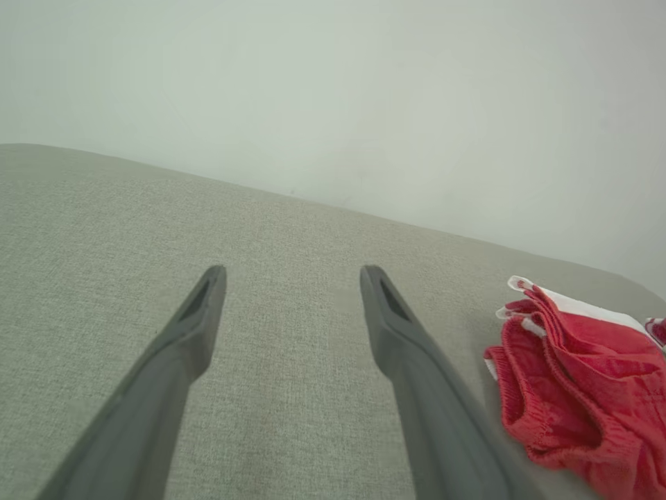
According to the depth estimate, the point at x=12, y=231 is 239mm from the camera.
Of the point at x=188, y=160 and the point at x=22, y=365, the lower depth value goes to the point at x=22, y=365.
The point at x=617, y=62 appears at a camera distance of 548mm.
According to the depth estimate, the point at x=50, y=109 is 474mm from the camera.
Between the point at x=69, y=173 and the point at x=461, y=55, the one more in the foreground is the point at x=69, y=173.
